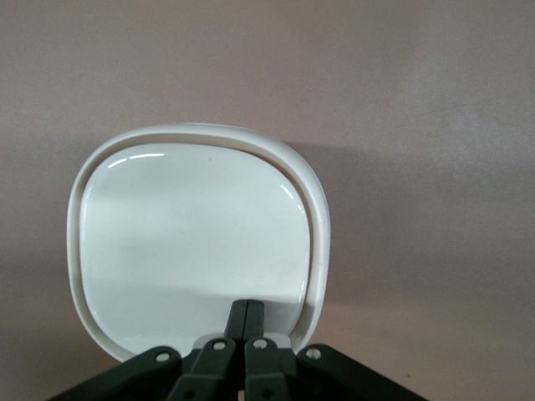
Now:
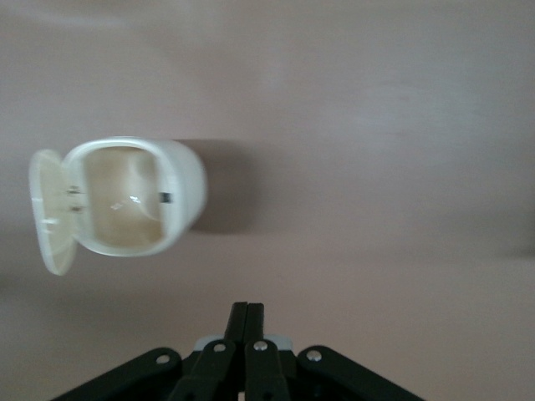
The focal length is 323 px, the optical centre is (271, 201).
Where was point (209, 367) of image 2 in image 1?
on the gripper
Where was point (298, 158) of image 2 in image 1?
[485, 198]
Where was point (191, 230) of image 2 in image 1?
hidden
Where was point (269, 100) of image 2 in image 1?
[453, 95]
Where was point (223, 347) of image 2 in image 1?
on the gripper
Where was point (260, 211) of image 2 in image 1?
[403, 280]
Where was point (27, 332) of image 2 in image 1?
out of view
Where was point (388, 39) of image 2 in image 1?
out of view
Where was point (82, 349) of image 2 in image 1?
out of view
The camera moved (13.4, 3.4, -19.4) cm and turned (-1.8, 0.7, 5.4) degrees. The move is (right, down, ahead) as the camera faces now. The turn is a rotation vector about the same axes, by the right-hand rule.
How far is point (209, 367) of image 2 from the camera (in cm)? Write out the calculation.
In image 1: it moves with the camera, so can't triangulate
Depth by eye ≈ 9.4 cm
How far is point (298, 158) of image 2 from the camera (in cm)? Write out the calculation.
In image 1: (485, 198)
Lens distortion: small
With the camera's turn undone = (485, 198) rotated by (1.8, -0.7, -5.4) degrees = (478, 168)
Disparity in x = 478 - 298 = 180 px
Pixels from centre = 478 - 271 = 207 px
Depth = (focal length × move right - pixels from centre × move ahead) / disparity = (323 × 13.4 - 207 × (-19.4)) / 180 = (4328.2 - (-4015.8)) / 180 = 8344 / 180 = 46.4 cm
